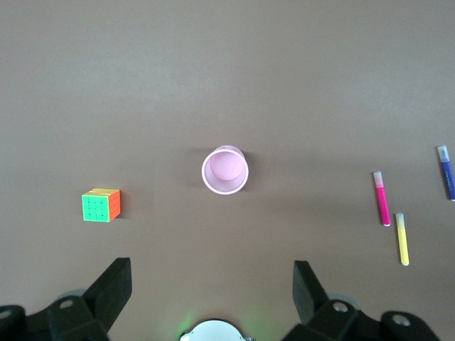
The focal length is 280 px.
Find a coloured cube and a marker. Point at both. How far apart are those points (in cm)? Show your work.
Coloured cube: pixel (100, 202), depth: about 60.0 cm
Marker: pixel (378, 175), depth: about 61.3 cm
Offset across the image: about 61.8 cm
Depth offset = 61.3 - 60.0 = 1.3 cm
Total distance = sqrt(offset across the image^2 + depth offset^2) = sqrt(61.8^2 + 1.3^2) = 61.8 cm
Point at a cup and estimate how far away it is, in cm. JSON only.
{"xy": [225, 167], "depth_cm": 62.2}
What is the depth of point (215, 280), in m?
0.690
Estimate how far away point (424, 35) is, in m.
0.555
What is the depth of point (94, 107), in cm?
61.7
